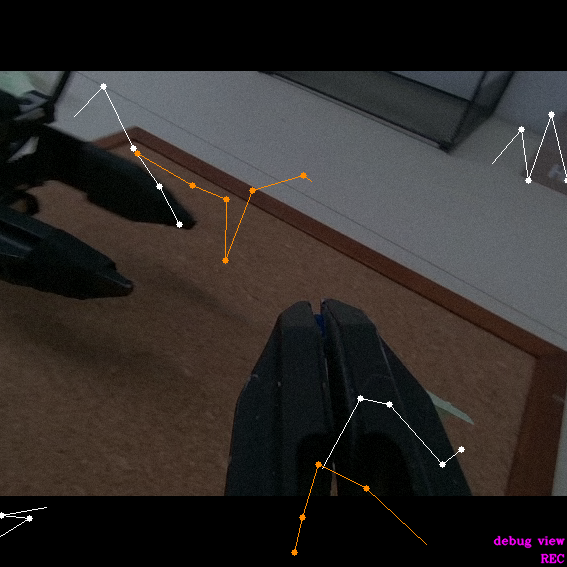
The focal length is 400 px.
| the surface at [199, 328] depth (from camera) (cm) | 22 |
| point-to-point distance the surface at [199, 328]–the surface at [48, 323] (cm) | 8 |
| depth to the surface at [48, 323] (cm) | 20 |
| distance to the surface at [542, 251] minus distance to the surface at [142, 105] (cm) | -8 |
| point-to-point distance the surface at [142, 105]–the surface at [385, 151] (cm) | 28 |
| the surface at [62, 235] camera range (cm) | 14 |
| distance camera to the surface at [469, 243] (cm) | 33 |
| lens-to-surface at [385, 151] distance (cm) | 44 |
